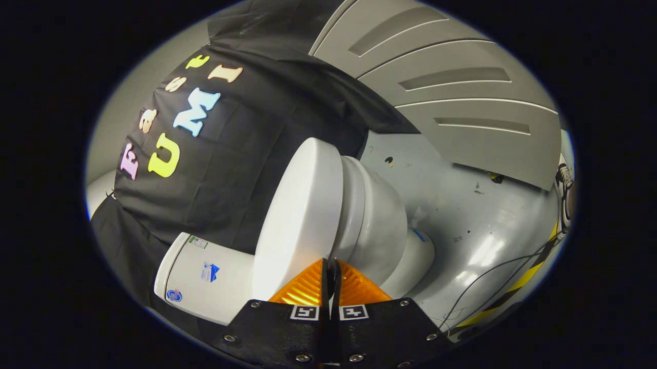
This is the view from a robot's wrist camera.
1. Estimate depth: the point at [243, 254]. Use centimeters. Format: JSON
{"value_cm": 41.6}
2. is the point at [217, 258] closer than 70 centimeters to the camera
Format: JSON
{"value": true}
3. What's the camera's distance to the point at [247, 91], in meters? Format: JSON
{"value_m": 0.766}
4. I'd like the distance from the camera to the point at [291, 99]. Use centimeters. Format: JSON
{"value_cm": 85.3}
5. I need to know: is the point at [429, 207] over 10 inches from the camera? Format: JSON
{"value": true}
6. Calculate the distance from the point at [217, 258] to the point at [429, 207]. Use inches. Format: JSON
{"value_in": 24.6}
